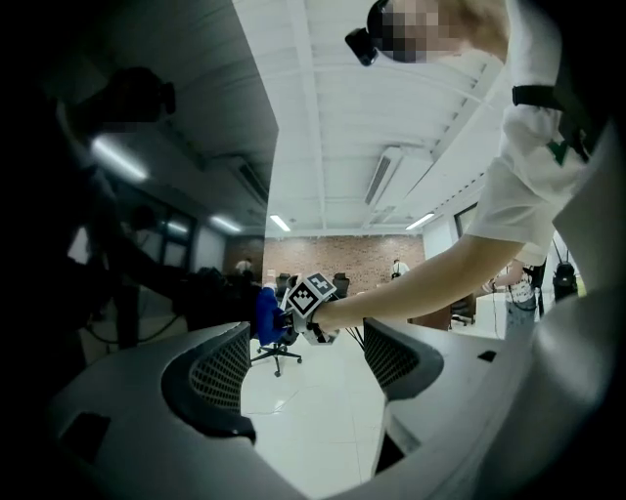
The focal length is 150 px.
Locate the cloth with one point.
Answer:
(266, 313)

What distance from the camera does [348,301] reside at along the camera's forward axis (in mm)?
308

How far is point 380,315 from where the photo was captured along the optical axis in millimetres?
264

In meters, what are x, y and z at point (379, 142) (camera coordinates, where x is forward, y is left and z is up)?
(1.641, -0.885, 1.439)

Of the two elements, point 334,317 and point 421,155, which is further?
point 421,155

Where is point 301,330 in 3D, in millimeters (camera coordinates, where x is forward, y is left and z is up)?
(338, 29, -206)

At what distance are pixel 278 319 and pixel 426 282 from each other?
0.37 metres

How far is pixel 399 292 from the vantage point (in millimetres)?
254

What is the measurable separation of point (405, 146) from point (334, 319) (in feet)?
8.01

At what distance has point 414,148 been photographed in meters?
1.65

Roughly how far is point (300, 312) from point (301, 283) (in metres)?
0.07

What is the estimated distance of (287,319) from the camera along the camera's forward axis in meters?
0.37

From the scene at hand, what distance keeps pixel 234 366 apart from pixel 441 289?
0.31m

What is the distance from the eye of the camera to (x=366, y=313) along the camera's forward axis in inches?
10.95

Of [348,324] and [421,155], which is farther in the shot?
[421,155]

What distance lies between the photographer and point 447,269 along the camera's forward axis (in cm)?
20.6

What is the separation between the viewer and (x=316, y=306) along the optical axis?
32.2cm
